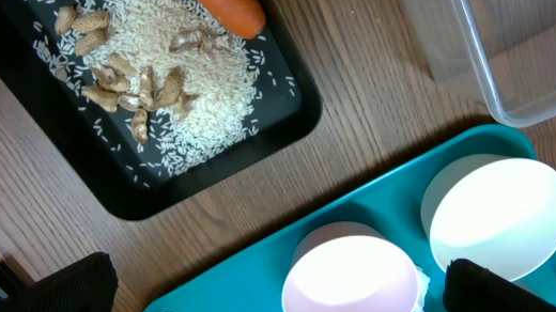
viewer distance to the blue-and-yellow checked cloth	can't see any blue-and-yellow checked cloth
